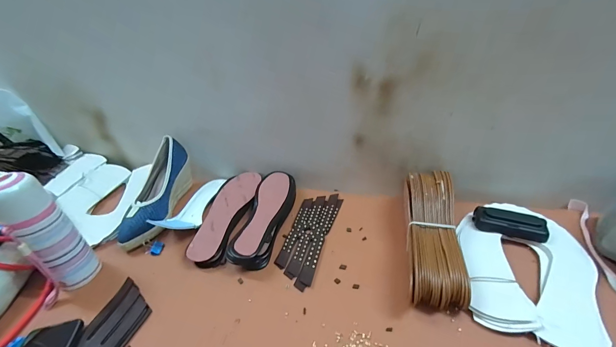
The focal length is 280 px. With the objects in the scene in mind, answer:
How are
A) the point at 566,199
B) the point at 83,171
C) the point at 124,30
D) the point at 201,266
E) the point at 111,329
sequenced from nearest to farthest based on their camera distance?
1. the point at 111,329
2. the point at 201,266
3. the point at 566,199
4. the point at 83,171
5. the point at 124,30

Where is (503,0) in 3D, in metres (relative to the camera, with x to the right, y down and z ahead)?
(0.375, -0.330, 0.536)

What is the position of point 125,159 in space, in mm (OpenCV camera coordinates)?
(-482, -37, 740)

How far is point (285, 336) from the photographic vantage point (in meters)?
0.390

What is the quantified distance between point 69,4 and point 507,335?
3.340ft

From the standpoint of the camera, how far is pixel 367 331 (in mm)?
389

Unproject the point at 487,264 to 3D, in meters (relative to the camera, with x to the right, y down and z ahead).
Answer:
(0.283, 0.142, 0.442)

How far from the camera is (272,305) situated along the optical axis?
0.428 metres

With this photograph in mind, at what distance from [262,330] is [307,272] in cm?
11.1

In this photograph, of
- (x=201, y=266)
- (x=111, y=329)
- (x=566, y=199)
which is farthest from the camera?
(x=566, y=199)

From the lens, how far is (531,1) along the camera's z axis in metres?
0.509

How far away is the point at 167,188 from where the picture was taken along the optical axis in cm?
58.5

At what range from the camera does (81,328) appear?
407mm

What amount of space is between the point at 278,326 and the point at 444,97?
0.462m

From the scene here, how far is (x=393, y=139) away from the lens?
554 mm

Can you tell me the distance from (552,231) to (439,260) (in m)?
0.233

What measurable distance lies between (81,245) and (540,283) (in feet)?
2.389

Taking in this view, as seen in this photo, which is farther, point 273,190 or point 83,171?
point 83,171

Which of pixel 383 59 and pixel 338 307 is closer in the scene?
pixel 338 307

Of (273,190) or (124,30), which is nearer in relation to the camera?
(273,190)

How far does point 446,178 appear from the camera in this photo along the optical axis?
510mm

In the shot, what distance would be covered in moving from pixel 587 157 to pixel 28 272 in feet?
3.311

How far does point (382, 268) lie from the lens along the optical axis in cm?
46.9
